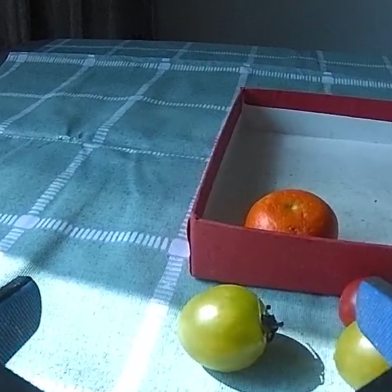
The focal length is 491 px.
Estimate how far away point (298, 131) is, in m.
0.372
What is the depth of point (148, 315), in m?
0.205
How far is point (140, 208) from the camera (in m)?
0.284
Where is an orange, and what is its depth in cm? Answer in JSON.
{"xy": [291, 213], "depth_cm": 22.0}
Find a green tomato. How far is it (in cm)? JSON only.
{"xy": [225, 325], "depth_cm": 16.7}
